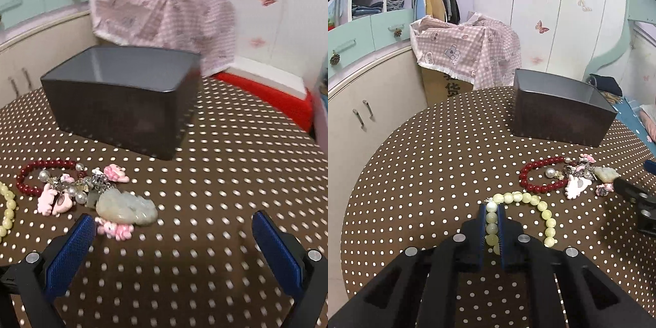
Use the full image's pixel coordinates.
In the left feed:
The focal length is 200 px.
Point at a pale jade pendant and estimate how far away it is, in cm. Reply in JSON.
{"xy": [127, 208], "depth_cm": 13.3}
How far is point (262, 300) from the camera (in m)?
0.099
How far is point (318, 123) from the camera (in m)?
0.900
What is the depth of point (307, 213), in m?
0.141
